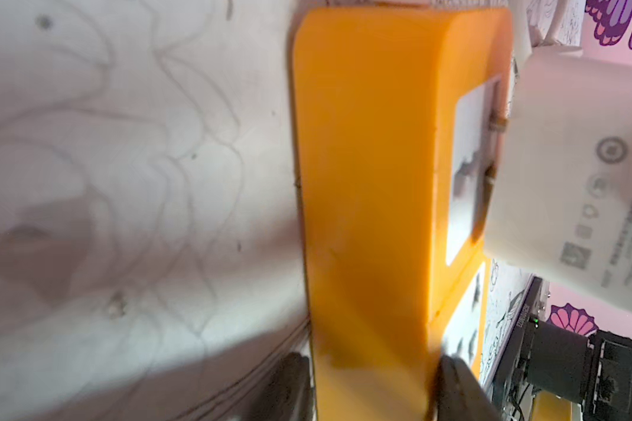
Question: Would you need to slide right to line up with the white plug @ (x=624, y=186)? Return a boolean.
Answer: true

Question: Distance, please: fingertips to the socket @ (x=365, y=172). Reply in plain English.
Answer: The separation between the fingertips and the socket @ (x=365, y=172) measures 2.1 inches.

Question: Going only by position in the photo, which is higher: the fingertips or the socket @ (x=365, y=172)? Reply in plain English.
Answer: In the photo, the socket @ (x=365, y=172) appears higher than the fingertips.

